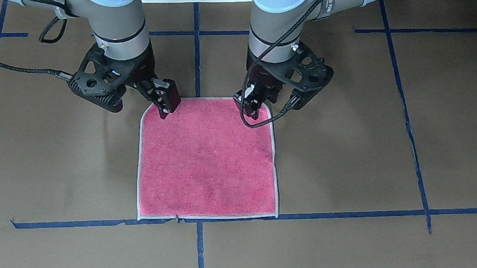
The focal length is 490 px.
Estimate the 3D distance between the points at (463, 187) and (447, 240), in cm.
10.7
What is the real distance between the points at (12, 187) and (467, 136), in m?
0.83
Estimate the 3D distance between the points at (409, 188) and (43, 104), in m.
0.69
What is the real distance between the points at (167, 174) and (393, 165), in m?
0.41
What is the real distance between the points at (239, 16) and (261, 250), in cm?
49.6
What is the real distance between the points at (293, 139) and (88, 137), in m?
0.38
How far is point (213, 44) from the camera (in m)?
0.98
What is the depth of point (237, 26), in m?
1.01
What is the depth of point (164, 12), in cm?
101.3
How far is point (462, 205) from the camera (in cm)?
86.3
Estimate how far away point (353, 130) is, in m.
0.92
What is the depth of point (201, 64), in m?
0.96
